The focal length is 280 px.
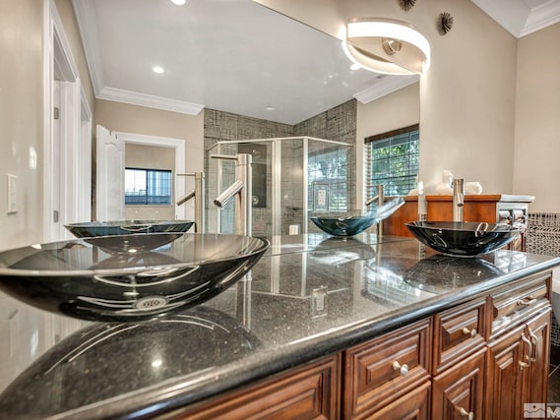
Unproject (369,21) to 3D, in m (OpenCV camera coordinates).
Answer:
(0.55, -1.18, 1.76)

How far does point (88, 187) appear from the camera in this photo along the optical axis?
3.20ft

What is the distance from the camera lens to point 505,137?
263 cm

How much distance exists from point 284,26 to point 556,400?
105 inches

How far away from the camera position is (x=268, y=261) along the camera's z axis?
1144mm

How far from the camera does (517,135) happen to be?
8.80 ft

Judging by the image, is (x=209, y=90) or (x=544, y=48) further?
(x=544, y=48)

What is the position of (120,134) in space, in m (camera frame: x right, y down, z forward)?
(-0.60, -0.28, 1.02)

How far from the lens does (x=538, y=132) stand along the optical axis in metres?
2.55

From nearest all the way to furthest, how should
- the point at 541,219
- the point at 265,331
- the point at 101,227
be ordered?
1. the point at 265,331
2. the point at 101,227
3. the point at 541,219

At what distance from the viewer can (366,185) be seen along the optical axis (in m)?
1.75

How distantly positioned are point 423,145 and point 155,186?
1828 mm

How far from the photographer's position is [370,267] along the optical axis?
1.04 metres

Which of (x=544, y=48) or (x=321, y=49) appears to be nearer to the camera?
(x=321, y=49)

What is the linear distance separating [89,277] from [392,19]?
221 cm

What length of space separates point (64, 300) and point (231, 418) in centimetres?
30

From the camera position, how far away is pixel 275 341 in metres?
0.47

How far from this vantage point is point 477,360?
2.87 ft

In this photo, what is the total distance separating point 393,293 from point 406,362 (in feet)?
0.52

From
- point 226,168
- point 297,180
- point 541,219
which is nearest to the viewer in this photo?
point 226,168

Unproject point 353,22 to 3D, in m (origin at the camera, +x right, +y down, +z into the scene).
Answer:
(0.44, -1.14, 1.72)

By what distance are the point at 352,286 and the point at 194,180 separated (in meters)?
0.77

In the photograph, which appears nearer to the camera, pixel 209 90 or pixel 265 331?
pixel 265 331
